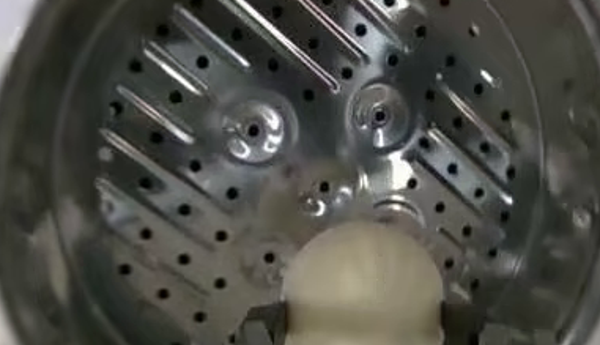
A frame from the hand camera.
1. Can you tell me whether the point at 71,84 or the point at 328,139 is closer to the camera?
That would be the point at 71,84.
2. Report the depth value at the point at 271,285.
Depth: 11.5 inches.
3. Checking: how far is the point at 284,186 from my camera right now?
Its depth is about 11.3 inches.
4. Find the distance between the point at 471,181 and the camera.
Approximately 12.0 inches.
